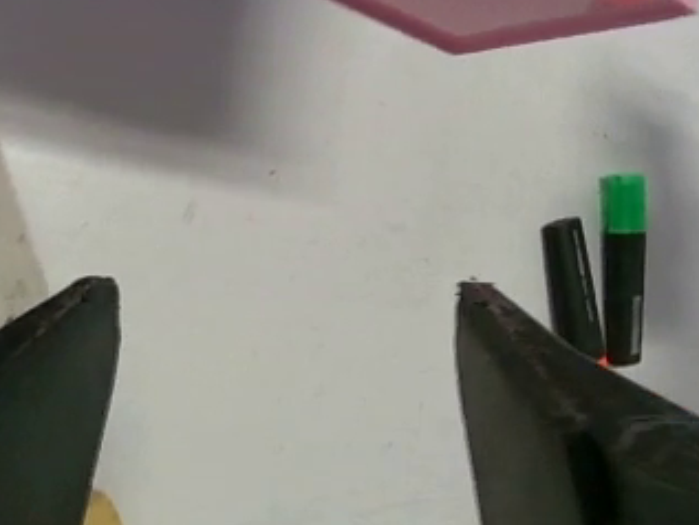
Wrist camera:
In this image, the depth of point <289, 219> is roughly 32.7 cm.
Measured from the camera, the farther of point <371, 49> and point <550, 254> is point <550, 254>.
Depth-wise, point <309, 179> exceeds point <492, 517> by 21.0 cm.
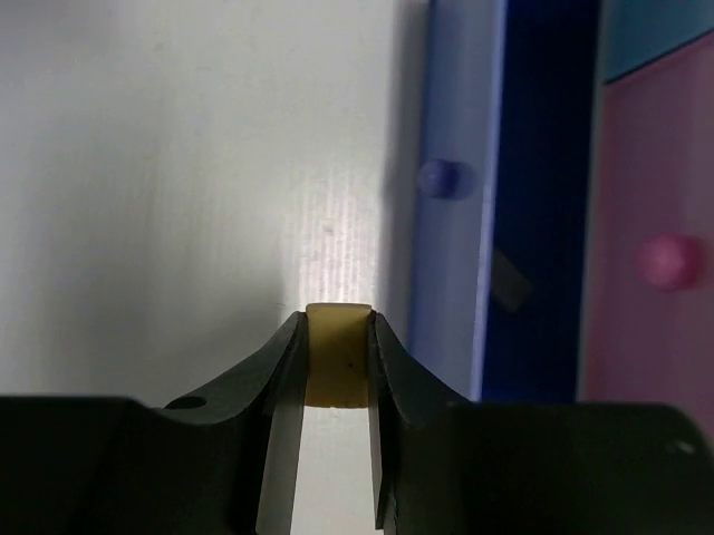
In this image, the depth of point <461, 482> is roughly 3.2 cm.
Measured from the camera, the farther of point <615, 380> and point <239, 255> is point <239, 255>.
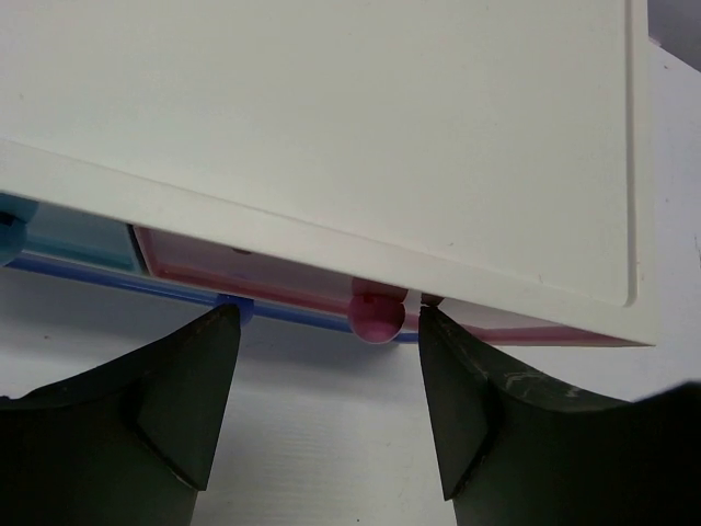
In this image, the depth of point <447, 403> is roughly 10.7 cm.
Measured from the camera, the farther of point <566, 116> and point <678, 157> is point <678, 157>.
